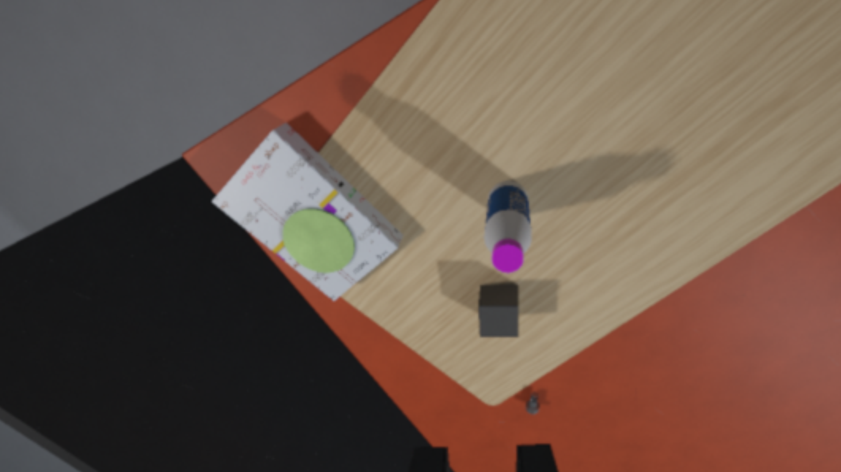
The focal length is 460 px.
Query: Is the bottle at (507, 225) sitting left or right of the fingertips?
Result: In this image, the bottle at (507, 225) sits on the gripper's right.
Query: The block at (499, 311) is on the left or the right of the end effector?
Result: Aligning the TCP with the block at (499, 311) requires a shift to the right.
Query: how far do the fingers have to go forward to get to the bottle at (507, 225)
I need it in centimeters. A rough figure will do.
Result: The fingertips would draw even with the bottle at (507, 225) after a forward move of 32 cm.
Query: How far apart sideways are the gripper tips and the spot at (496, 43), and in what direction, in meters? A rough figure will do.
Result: In the left-right direction, the spot at (496, 43) is displaced from the claw by 0.02 m to the right.
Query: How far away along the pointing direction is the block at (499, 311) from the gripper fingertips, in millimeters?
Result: Ignoring sideways offset, the block at (499, 311) is ahead of the fingertips along the gripper's axis by 386 mm.
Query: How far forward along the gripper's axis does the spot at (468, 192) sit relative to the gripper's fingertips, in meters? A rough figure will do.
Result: The remaining forward travel before the fingers are even with the spot at (468, 192) is 0.44 m.
